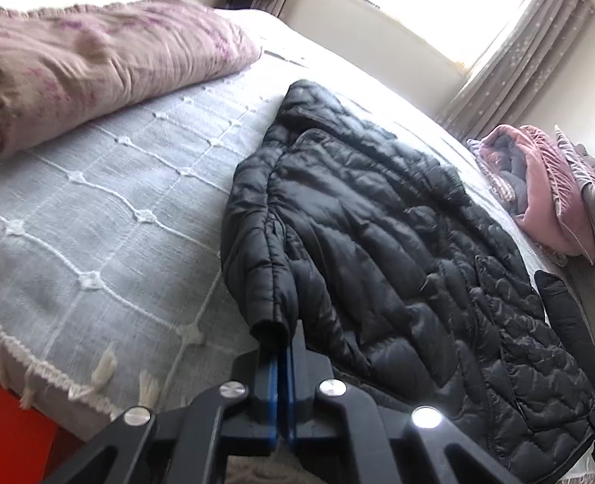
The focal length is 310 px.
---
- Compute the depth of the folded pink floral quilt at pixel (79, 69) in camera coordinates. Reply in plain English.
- 0.18 metres.
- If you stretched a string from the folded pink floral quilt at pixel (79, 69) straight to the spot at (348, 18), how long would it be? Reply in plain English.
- Best guess: 2.64 metres.
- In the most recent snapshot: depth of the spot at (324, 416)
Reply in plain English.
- Around 0.07 metres.
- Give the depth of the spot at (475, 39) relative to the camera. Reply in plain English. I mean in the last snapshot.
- 1.97 metres or so.
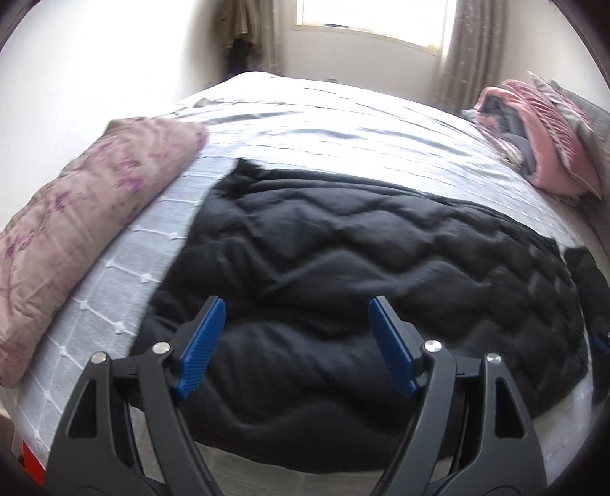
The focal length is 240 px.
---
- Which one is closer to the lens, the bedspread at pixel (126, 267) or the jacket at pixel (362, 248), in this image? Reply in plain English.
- It's the jacket.
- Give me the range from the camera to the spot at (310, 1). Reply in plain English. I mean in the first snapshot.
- About 1.99 metres from the camera.
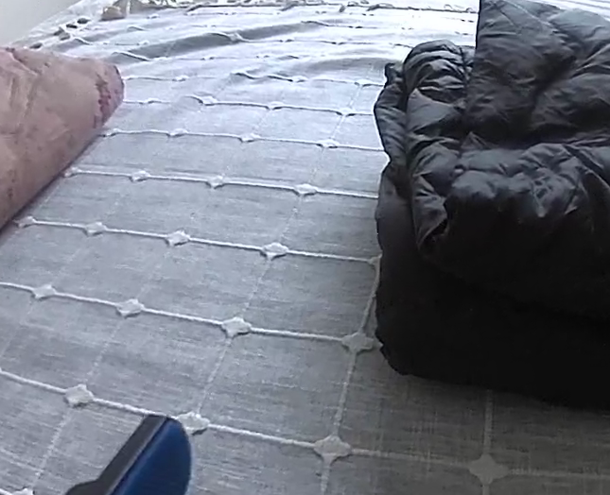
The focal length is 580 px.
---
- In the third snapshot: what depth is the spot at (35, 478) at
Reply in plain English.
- The depth is 0.25 metres.
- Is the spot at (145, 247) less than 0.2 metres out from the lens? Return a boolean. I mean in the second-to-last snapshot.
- False
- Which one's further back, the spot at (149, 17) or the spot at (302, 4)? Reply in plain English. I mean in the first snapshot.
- The spot at (302, 4) lies farther out.
